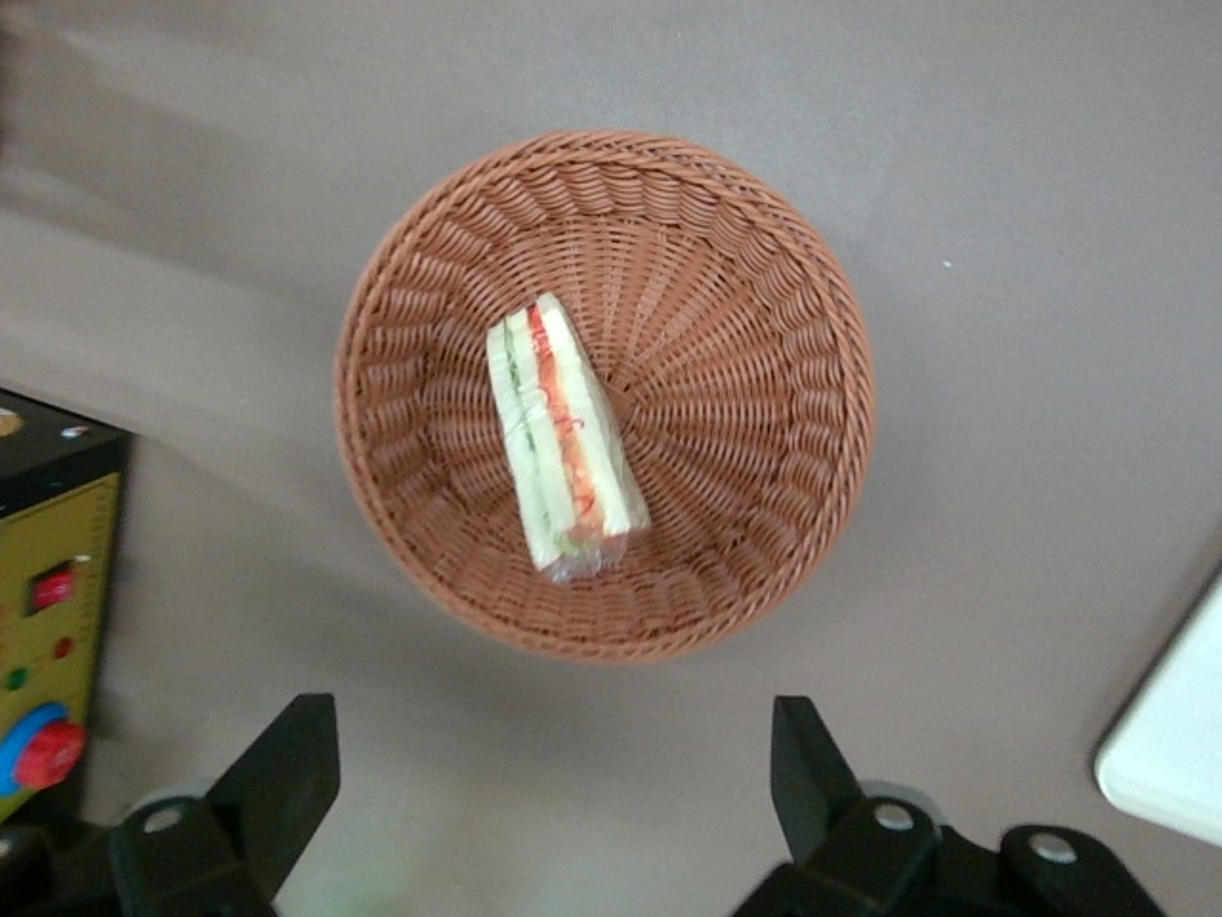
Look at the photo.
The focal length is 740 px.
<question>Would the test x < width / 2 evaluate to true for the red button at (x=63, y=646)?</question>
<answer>Yes.</answer>
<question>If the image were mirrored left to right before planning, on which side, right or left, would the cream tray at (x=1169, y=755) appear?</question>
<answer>Left.</answer>
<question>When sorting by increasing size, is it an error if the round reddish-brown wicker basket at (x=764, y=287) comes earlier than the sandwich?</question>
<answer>Yes.</answer>
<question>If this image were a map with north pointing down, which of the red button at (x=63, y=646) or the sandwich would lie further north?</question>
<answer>The red button.</answer>
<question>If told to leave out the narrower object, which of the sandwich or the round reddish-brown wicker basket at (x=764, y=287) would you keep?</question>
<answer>The round reddish-brown wicker basket.</answer>
